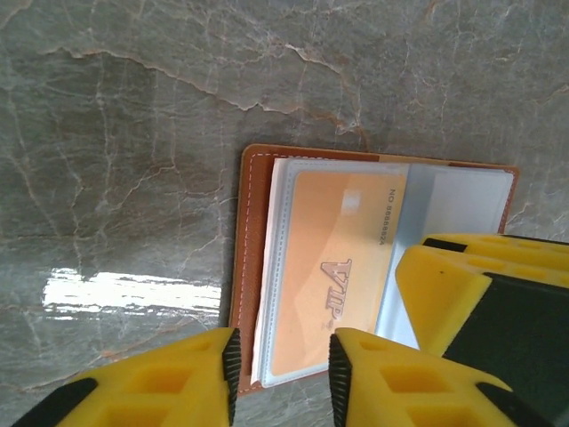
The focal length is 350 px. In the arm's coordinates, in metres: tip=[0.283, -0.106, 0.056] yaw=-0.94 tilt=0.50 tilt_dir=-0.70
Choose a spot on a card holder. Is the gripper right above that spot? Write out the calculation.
Card holder: at (247, 258)
Going straight down, the gripper lands at: (232, 277)
Gap right in the picture ≈ 0.006 m
Gap up in the picture ≈ 0.007 m
Picture right, in the arm's axes = (cos(yaw), sin(yaw)) = (cos(-0.94), sin(-0.94)) = (0.590, -0.808)
Picture up, in the arm's axes = (-sin(yaw), cos(yaw)) = (0.808, 0.590)
Move = gap right · picture right + gap up · picture up = 0.006 · (0.590, -0.808) + 0.007 · (0.808, 0.590) = (0.009, -0.001) m
Target = tip + move = (0.283, -0.106) + (0.009, -0.001) = (0.292, -0.107) m
Length of the move = √(0.009² + (-0.001)²) = 0.009 m
Lined up (within 0.02 m)? 0.009 < 0.02, so yes
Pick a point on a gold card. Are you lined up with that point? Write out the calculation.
Gold card: at (329, 267)
Going straight down, the gripper lands at: (232, 277)
Gap right in the picture ≈ 0.039 m
Gap up in the picture ≈ -0.004 m
Picture right, in the arm's axes = (cos(yaw), sin(yaw)) = (cos(-0.94), sin(-0.94)) = (0.590, -0.808)
Picture up, in the arm's axes = (-sin(yaw), cos(yaw)) = (0.808, 0.590)
Move = gap right · picture right + gap up · picture up = 0.039 · (0.590, -0.808) + (-0.004) · (0.808, 0.590) = (0.020, -0.034) m
Target = tip + move = (0.283, -0.106) + (0.020, -0.034) = (0.303, -0.140) m
Length of the move = √(0.020² + (-0.034)²) = 0.039 m
Lined up (within 0.02 m)? 0.039 ≥ 0.02, so no
